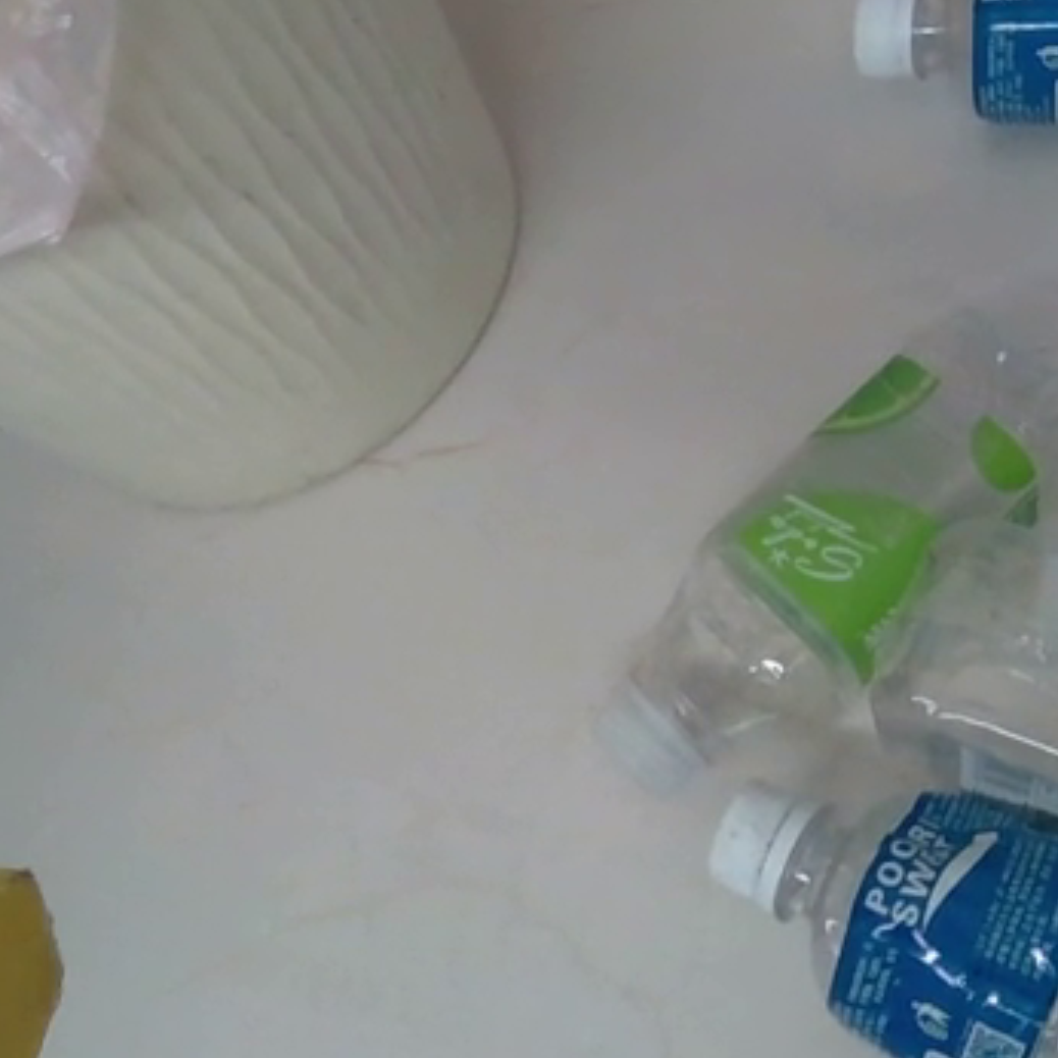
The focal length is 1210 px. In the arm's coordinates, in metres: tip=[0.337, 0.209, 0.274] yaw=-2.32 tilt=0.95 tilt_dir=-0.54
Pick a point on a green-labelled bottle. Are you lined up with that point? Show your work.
Green-labelled bottle: at (860, 570)
Going straight down, the gripper lands at: (894, 1039)
Gap right in the picture ≈ 0.002 m
Gap up in the picture ≈ 0.114 m
Picture right, in the arm's axes = (cos(yaw), sin(yaw)) = (cos(-2.32), sin(-2.32)) = (-0.681, -0.732)
Picture up, in the arm's axes = (-sin(yaw), cos(yaw)) = (0.732, -0.681)
Move = gap right * picture right + gap up * picture up = 0.002 * (-0.681, -0.732) + 0.114 * (0.732, -0.681) = (0.082, -0.079) m
New position = tip + move = (0.337, 0.209) + (0.082, -0.079) = (0.419, 0.130) m
Length of the move = sqrt(0.082^2 + (-0.079)^2) = 0.114 m
Lined up (within 0.02 m)? 0.114 >= 0.02, so no
